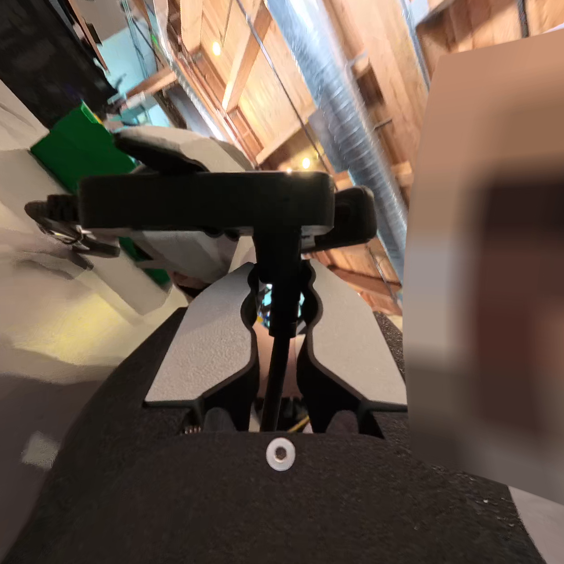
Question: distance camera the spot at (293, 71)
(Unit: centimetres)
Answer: The camera is 345.1 cm from the spot at (293, 71).

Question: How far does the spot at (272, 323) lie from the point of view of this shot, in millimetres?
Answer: It's roughly 129 mm from the lens.

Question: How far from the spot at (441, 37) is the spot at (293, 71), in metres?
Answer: Looks like 2.052 m.

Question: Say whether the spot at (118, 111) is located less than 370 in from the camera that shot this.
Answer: Yes.

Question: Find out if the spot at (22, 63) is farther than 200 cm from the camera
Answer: No.

